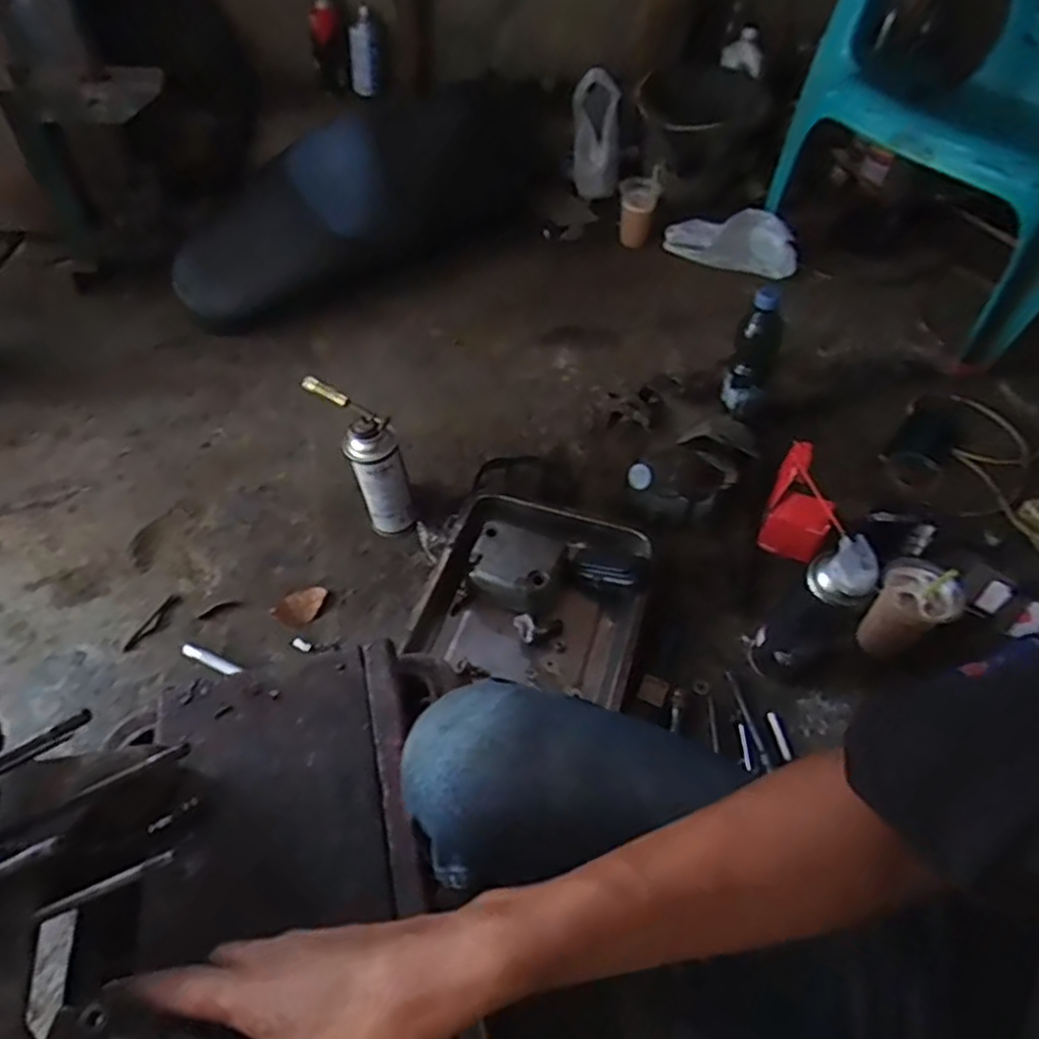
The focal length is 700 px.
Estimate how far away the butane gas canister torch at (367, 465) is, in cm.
91.8
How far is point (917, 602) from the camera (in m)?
0.777
